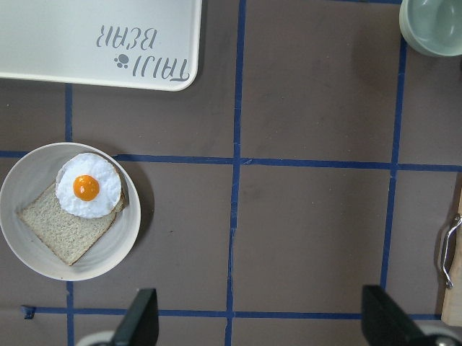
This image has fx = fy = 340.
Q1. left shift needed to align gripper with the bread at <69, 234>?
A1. Yes.

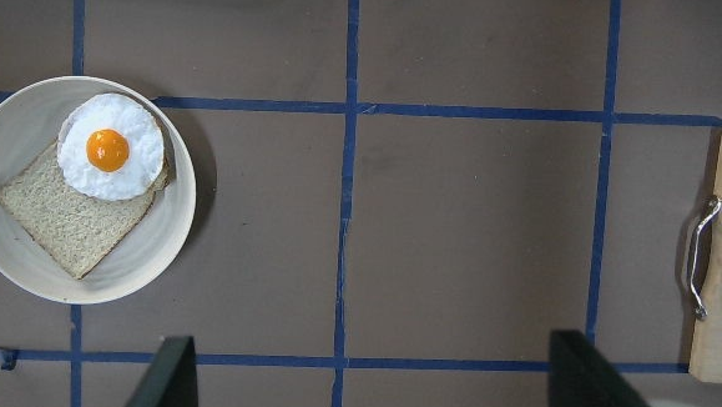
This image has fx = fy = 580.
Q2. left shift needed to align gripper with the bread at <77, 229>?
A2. Yes.

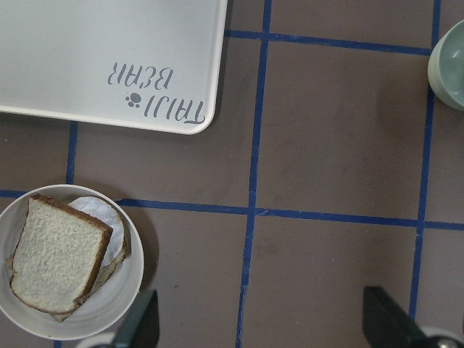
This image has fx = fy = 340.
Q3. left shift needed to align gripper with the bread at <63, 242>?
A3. Yes.

